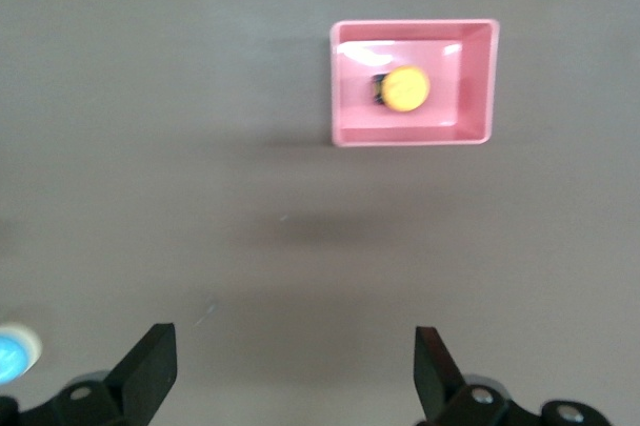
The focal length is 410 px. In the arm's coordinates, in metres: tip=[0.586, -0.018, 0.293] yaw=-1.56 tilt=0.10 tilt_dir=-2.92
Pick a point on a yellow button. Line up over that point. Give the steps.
Yellow button: pixel (405, 86)
Where the gripper would land: (307, 185)
Error right in the image ≈ 0.089 m
Error up in the image ≈ 0.105 m
Image right, in the arm's axes = (cos(yaw), sin(yaw)) = (cos(-1.56), sin(-1.56)) = (0.011, -1.000)
Image up, in the arm's axes = (-sin(yaw), cos(yaw)) = (1.000, 0.011)
Move = error right × image right + error up × image up = 0.089 × (0.011, -1.000) + 0.105 × (1.000, 0.011) = (0.106, -0.088) m
Goal = tip + move = (0.586, -0.018) + (0.106, -0.088) = (0.692, -0.106) m
Length of the move = √(0.106² + (-0.088)²) = 0.138 m
Lined up before the move (within 0.02 m)? 0.138 ≥ 0.02, so no
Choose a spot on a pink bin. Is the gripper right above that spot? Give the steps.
Pink bin: pixel (455, 51)
Where the gripper would land: (307, 185)
Error right in the image ≈ 0.158 m
Error up in the image ≈ 0.143 m
Image right, in the arm's axes = (cos(yaw), sin(yaw)) = (cos(-1.56), sin(-1.56)) = (0.011, -1.000)
Image up, in the arm's axes = (-sin(yaw), cos(yaw)) = (1.000, 0.011)
Move = error right × image right + error up × image up = 0.158 × (0.011, -1.000) + 0.143 × (1.000, 0.011) = (0.145, -0.156) m
Goal = tip + move = (0.586, -0.018) + (0.145, -0.156) = (0.731, -0.174) m
Length of the move = √(0.145² + (-0.156)²) = 0.213 m
Lined up (within 0.02 m)? 0.213 ≥ 0.02, so no
